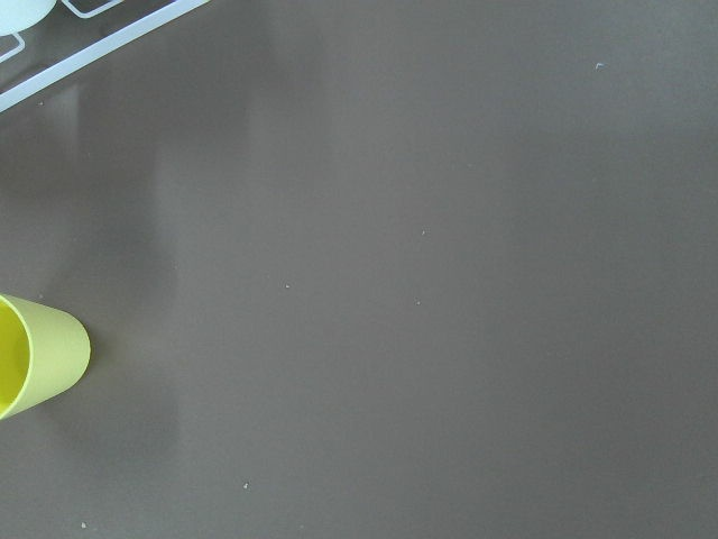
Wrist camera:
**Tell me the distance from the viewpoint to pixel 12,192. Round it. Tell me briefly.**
36 centimetres, roughly.

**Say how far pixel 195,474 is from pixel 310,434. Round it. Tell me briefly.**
Roughly 8 centimetres.

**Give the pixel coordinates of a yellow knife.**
No yellow knife in view, so I can't say.

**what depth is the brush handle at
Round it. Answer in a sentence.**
I don't see any brush handle in this image.

